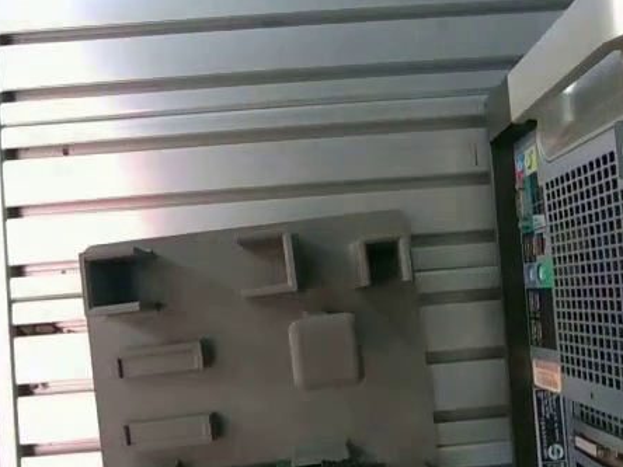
How far from the camera would you say the spot at pixel (453, 448) is? No need to be exact. Estimated at 0.36 m.
Next, the distance between the grey holder near (240, 330) and the spot at pixel (453, 448). No need to be exact. I'd say 0.16 m.
What's the depth to the grey holder near (240, 330)? No need to be exact. That's 0.36 m.
